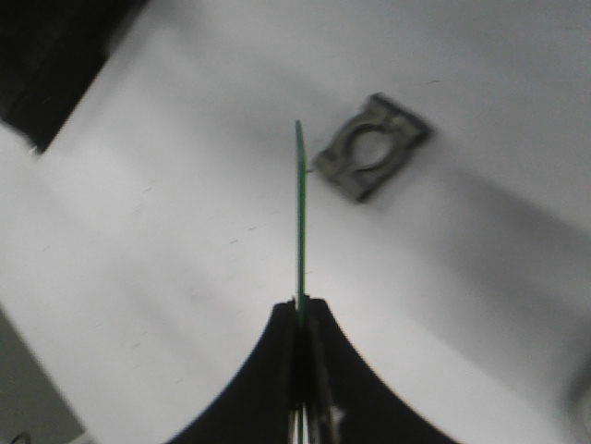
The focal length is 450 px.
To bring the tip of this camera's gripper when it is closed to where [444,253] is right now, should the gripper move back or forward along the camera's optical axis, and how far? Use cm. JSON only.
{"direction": "forward", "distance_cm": 11.8}

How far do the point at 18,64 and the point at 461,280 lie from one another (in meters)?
0.360

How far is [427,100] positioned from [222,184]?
13.6cm

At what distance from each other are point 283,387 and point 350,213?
189 millimetres

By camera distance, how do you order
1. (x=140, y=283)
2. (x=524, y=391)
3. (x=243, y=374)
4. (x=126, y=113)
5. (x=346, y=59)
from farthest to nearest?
(x=126, y=113) > (x=140, y=283) > (x=346, y=59) > (x=524, y=391) > (x=243, y=374)

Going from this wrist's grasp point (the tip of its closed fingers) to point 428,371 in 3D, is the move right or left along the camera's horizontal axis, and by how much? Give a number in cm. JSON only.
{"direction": "right", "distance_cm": 6.4}

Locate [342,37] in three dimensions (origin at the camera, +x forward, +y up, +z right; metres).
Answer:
(0.287, 0.109, 0.031)

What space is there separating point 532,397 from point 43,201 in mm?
352

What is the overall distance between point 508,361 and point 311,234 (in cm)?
11.8

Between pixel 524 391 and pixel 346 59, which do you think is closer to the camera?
pixel 524 391

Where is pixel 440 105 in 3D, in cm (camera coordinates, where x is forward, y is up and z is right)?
(25.3, 5.8, 8.2)

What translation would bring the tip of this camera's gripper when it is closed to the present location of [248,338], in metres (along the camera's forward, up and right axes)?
(0.150, -0.042, -0.029)

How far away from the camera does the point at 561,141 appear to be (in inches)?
8.87

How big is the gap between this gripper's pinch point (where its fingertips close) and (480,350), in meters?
0.139

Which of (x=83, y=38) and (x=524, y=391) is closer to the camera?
(x=524, y=391)

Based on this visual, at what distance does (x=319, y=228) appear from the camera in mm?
265

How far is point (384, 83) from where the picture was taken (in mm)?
269

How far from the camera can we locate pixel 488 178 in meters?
0.235

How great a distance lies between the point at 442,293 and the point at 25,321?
0.296 meters

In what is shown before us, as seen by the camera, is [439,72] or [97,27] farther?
[97,27]

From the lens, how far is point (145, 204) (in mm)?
320

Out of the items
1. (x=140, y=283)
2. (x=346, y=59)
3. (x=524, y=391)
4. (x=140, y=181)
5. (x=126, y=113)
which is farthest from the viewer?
(x=126, y=113)

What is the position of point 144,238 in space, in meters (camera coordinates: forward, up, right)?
(0.313, -0.018, -0.102)

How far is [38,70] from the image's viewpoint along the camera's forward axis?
1.136 feet

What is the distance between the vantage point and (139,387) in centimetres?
28.8

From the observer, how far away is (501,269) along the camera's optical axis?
223 mm

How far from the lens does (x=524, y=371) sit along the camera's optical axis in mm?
210
